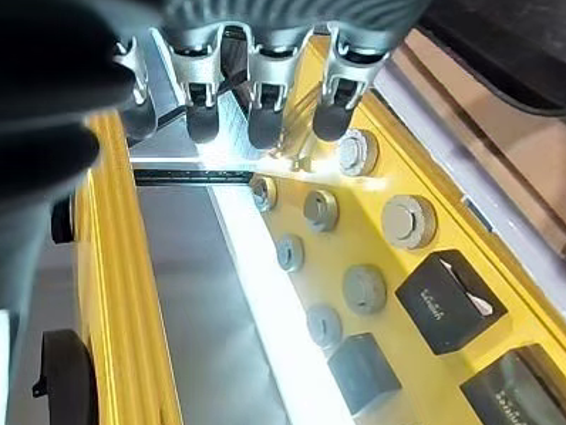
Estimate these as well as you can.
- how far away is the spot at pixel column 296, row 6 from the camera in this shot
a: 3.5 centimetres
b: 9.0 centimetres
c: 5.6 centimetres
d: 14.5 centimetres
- b
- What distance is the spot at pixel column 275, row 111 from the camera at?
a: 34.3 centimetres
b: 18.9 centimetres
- b
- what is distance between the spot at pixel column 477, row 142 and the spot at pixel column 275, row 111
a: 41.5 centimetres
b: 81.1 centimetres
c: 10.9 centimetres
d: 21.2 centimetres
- c
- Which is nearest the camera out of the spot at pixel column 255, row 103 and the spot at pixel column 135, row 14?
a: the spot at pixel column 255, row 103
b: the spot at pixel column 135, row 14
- b
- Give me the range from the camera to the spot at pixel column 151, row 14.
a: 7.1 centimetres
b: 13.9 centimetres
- a
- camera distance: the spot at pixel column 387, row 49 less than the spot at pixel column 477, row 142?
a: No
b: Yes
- b
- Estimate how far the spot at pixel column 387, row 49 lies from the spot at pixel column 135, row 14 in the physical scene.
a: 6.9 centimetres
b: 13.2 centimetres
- a
